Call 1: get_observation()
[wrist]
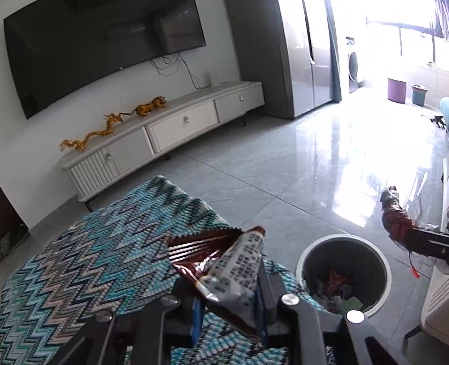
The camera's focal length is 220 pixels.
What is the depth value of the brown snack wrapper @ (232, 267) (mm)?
88 mm
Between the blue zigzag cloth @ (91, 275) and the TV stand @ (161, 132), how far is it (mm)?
1325 mm
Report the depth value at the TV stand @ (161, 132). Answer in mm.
1501 mm
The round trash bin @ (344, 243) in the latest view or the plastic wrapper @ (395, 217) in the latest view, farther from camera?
The round trash bin
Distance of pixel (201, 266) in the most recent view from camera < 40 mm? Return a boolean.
False
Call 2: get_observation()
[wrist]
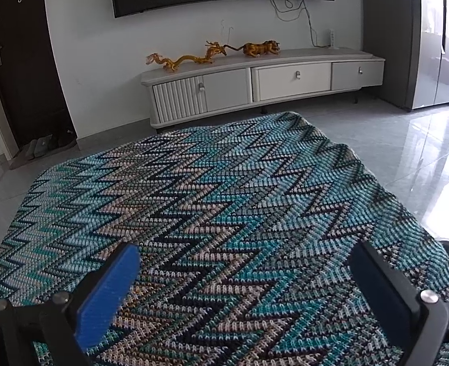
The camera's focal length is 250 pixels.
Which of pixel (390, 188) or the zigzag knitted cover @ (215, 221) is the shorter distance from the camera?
The zigzag knitted cover @ (215, 221)
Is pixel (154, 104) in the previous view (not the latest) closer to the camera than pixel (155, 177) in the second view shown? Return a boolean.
False
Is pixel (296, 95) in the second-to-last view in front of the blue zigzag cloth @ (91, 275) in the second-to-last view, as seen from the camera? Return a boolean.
False
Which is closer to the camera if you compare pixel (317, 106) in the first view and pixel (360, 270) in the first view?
Pixel (360, 270) in the first view
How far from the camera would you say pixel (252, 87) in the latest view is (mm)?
1468 mm
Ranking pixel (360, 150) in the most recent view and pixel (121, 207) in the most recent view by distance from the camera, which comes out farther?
Pixel (360, 150) in the most recent view
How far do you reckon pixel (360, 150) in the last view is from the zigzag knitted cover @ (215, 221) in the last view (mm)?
1205 mm
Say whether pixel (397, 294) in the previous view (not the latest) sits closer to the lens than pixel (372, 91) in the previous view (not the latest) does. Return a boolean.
True
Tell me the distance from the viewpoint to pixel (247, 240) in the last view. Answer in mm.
262 mm
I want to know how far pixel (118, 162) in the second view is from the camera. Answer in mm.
423 mm
